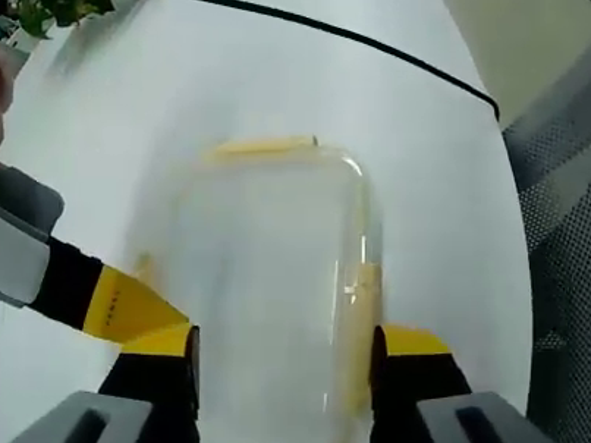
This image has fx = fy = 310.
**Question:** Estimate the real-world distance between the surface at [41, 254] and the surface at [307, 172]. Give it in metres. Leave out the unit.
**Answer:** 0.180

**Question:** What's the depth to the surface at [164, 222], in metres? Leave out the unit.
**Answer:** 0.251

**Question:** How far do you reckon the surface at [330, 198] is from the surface at [164, 222], in metres? Leave out the unit.
**Answer:** 0.142

**Question:** Please compute the straight-line distance between the surface at [103, 270] and the surface at [162, 282]. Give it in metres. Leave out the unit.
**Answer:** 0.139

**Question:** what depth is the surface at [41, 254] at
Give it in metres. Leave out the unit.
**Answer:** 0.080

